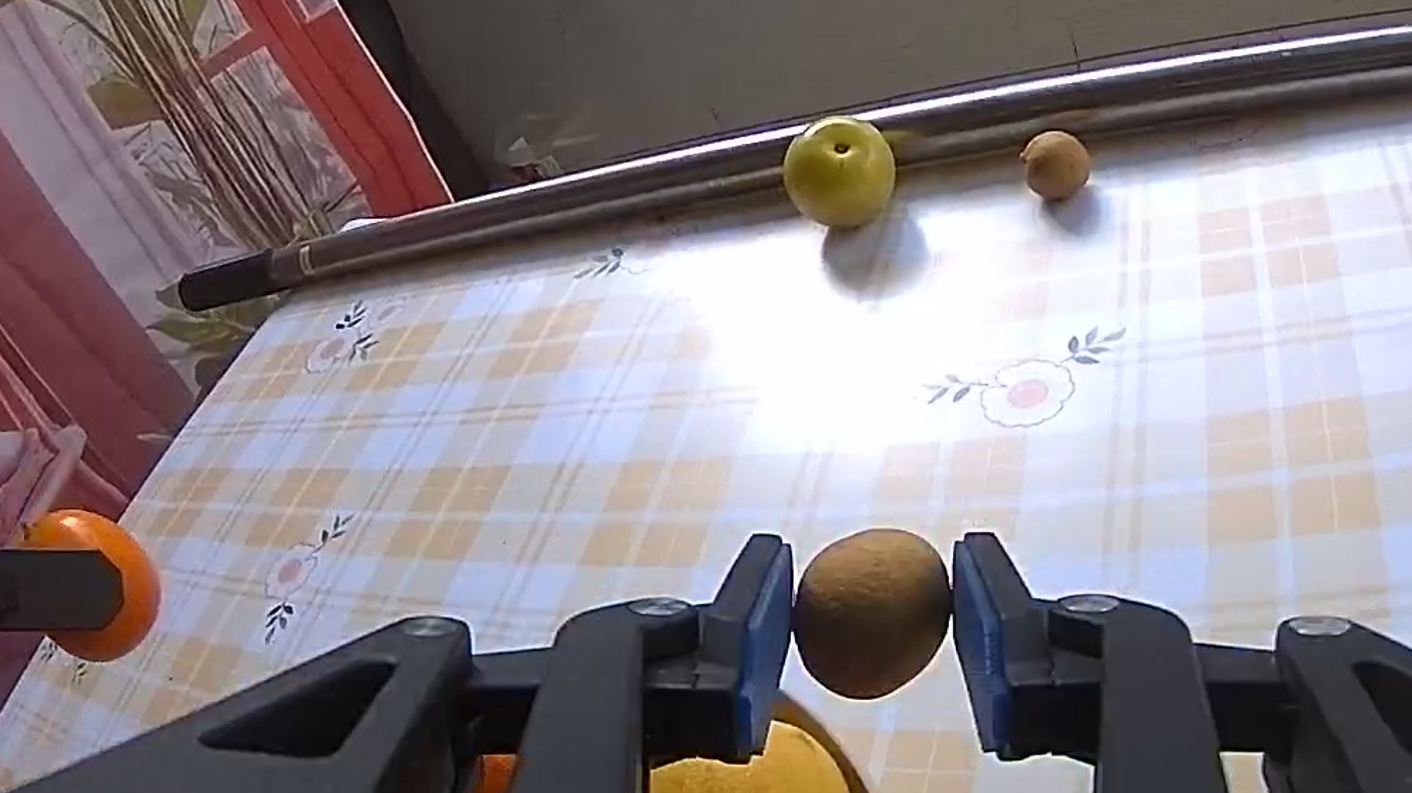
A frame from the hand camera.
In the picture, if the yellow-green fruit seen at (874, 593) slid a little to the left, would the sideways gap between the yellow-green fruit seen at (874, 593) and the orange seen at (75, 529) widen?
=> no
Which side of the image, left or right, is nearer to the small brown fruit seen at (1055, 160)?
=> right
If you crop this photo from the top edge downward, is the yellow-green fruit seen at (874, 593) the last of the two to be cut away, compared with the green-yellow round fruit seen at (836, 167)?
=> yes
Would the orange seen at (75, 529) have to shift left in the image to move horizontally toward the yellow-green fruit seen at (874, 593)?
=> no
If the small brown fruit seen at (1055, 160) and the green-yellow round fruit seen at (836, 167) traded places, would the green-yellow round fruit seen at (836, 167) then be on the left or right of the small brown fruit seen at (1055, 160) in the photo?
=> right
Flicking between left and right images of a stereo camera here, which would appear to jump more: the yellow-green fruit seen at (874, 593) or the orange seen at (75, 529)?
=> the yellow-green fruit
